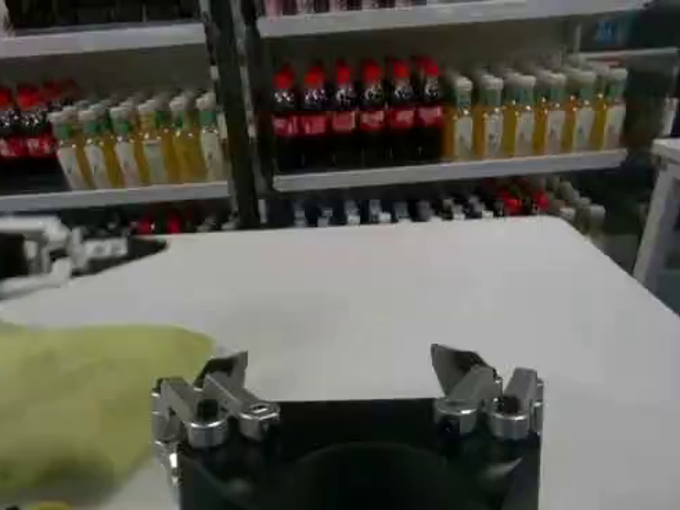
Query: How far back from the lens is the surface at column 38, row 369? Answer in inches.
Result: 15.7 inches
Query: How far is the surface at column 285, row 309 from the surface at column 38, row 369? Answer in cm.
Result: 23.1 centimetres
